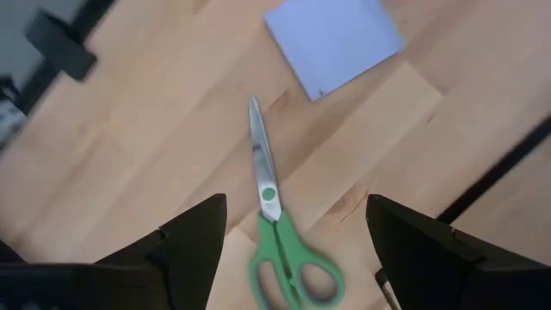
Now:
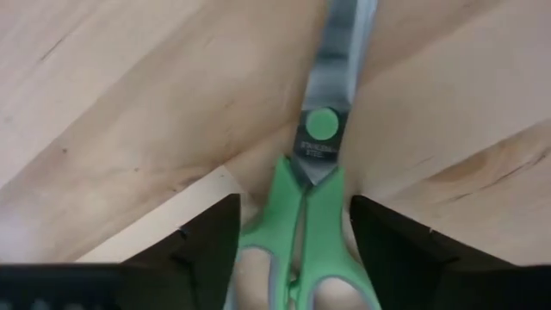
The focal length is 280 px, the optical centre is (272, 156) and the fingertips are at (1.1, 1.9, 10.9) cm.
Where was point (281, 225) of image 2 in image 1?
[269, 244]
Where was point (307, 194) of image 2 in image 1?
[274, 224]
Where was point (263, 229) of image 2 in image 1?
[262, 249]
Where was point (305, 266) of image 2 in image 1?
[290, 263]
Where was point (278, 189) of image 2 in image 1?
[260, 230]
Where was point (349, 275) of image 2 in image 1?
[314, 260]
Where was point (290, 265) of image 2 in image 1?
[284, 266]
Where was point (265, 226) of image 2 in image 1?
[259, 248]
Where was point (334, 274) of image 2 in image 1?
[306, 261]
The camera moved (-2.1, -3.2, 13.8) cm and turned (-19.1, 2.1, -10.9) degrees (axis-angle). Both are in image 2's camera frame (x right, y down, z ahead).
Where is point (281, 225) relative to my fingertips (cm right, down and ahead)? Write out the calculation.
In image 1: (269, 244)
Lens distortion: small
Without the rotation = (269, 244) rotated by (19.1, -2.1, 10.9) degrees = (252, 146)
Shift in y = 146 - 225 = -79 px
Pixels from centre = 146 - 156 = -10 px
Depth = (focal length × move down - pixels from centre × move ahead) / shift = (280 × (-3.2) - (-10) × 13.8) / (-79) = (-896 - (-138)) / (-79) = -758 / (-79) = 9.6 cm
Right of the camera = (x - centre x) × depth / focal length = (281 - 272) × 9.6 / 280 = 0.3 cm
Down from the camera = (y - centre y) × depth / focal length = (225 - 156) × 9.6 / 280 = 2.4 cm
From the fingertips = (right, down, depth) - fingertips = (0.3, 2.4, 9.6) - (1.1, 1.9, 10.9) = (-0.8, 0.5, -1.3) cm
Between the fingers? yes
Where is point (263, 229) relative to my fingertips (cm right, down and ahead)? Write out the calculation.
In image 1: (262, 249)
Lens distortion: small
Without the rotation = (262, 249) rotated by (19.1, -2.1, 10.9) degrees = (244, 149)
Shift in y = 149 - 229 = -80 px
Pixels from centre = 149 - 156 = -7 px
Depth = (focal length × move down - pixels from centre × move ahead) / shift = (280 × (-3.2) - (-7) × 13.8) / (-80) = (-896 - (-96.6)) / (-80) = -799.4 / (-80) = 10.0 cm
Right of the camera = (x - centre x) × depth / focal length = (263 - 272) × 10.0 / 280 = -0.3 cm
Down from the camera = (y - centre y) × depth / focal length = (229 - 156) × 10.0 / 280 = 2.6 cm
From the fingertips = (right, down, depth) - fingertips = (-0.3, 2.6, 10.0) - (1.1, 1.9, 10.9) = (-1.4, 0.7, -0.9) cm
Between the fingers? yes
